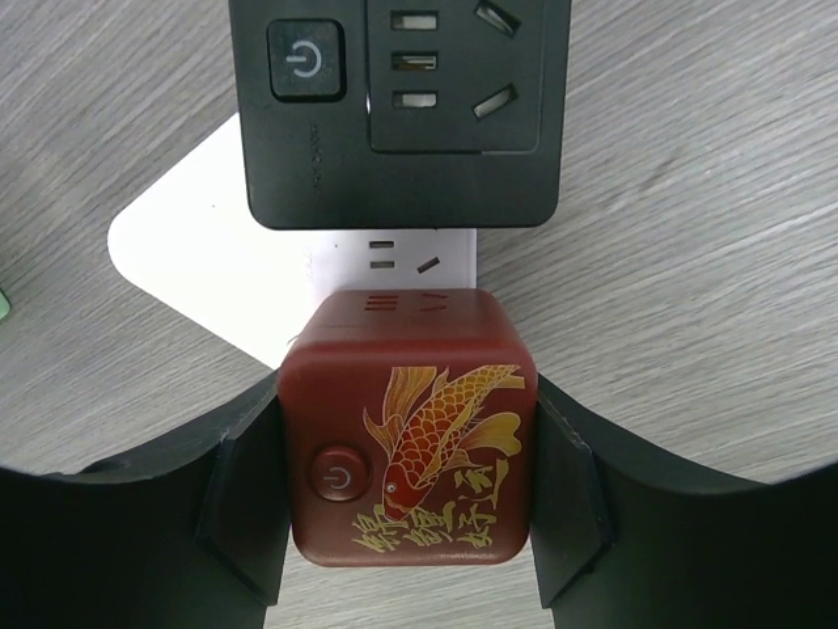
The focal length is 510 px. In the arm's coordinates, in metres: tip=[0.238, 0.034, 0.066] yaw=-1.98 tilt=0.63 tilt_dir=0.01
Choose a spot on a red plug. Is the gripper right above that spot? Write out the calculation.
Red plug: pixel (409, 385)
Going straight down, the gripper lands at: (411, 375)
Error right in the picture ≈ 0.012 m
Error up in the picture ≈ 0.015 m
Picture right, in the arm's axes = (cos(yaw), sin(yaw)) = (cos(-1.98), sin(-1.98)) = (-0.398, -0.917)
Picture up, in the arm's axes = (-sin(yaw), cos(yaw)) = (0.917, -0.398)
Move = error right · picture right + error up · picture up = 0.012 · (-0.398, -0.917) + 0.015 · (0.917, -0.398) = (0.009, -0.017) m
Goal = tip + move = (0.238, 0.034) + (0.009, -0.017) = (0.247, 0.017) m
Length of the move = √(0.009² + (-0.017)²) = 0.019 m
Lined up (within 0.02 m)? 0.019 < 0.02, so yes
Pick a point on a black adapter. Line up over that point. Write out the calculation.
Black adapter: pixel (394, 114)
Going straight down, the gripper lands at: (411, 375)
Error right in the picture ≈ 0.007 m, after correcting for the viewing angle (in raw pixels, the point is left of the landing spot)
Error up in the picture ≈ 0.069 m
Picture right, in the arm's axes = (cos(yaw), sin(yaw)) = (cos(-1.98), sin(-1.98)) = (-0.398, -0.917)
Picture up, in the arm's axes = (-sin(yaw), cos(yaw)) = (0.917, -0.398)
Move = error right · picture right + error up · picture up = 0.007 · (-0.398, -0.917) + 0.069 · (0.917, -0.398) = (0.060, -0.034) m
Goal = tip + move = (0.238, 0.034) + (0.060, -0.034) = (0.298, 0.000) m
Length of the move = √(0.060² + (-0.034)²) = 0.069 m
Lined up to begin with (within 0.02 m)? 0.069 ≥ 0.02, so no
